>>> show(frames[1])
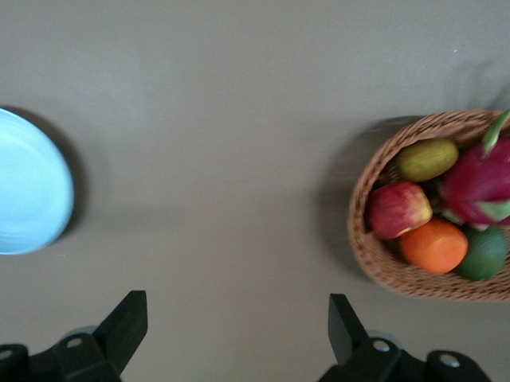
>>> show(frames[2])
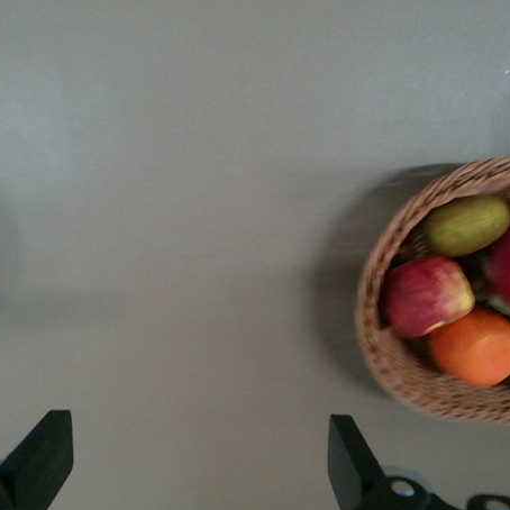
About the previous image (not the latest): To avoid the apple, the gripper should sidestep left.
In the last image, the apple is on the right.
